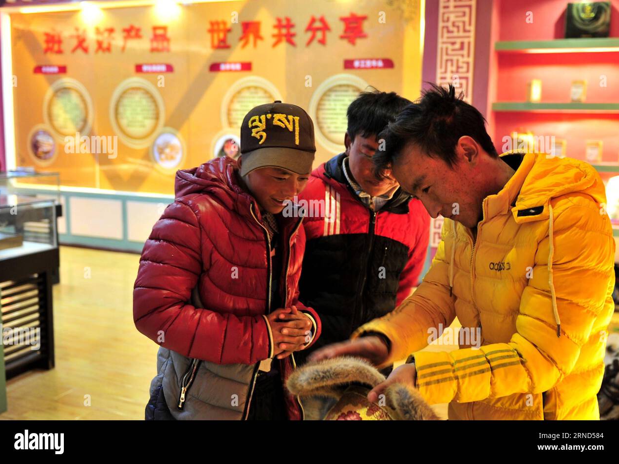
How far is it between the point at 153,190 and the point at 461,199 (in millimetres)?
6166

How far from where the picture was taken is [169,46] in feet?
21.8

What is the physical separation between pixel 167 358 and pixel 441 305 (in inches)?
26.8

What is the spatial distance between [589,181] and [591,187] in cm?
1

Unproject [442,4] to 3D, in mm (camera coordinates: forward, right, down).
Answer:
(5181, 1195, -2043)

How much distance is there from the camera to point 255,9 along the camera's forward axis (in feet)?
20.2

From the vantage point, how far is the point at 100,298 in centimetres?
528

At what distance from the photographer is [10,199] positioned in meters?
3.76

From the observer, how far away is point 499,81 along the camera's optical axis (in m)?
5.48

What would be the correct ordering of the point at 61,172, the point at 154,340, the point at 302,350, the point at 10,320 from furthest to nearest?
the point at 61,172 > the point at 10,320 > the point at 302,350 > the point at 154,340

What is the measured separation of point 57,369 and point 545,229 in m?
3.46

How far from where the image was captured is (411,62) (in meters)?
5.47

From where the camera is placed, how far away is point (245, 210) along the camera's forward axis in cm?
137

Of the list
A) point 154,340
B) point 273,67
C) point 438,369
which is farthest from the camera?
point 273,67

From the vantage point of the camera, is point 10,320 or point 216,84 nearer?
point 10,320

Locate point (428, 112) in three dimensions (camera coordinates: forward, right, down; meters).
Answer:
(1.16, 0.24, -0.24)

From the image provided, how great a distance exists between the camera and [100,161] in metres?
7.22

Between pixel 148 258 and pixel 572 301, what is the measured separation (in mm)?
883

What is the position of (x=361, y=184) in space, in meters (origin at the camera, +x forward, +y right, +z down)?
(1.69, 0.15, -0.14)

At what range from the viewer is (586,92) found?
5182mm

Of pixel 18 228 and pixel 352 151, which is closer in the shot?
pixel 352 151

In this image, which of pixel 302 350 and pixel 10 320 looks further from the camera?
pixel 10 320

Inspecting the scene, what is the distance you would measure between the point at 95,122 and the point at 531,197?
22.9 feet
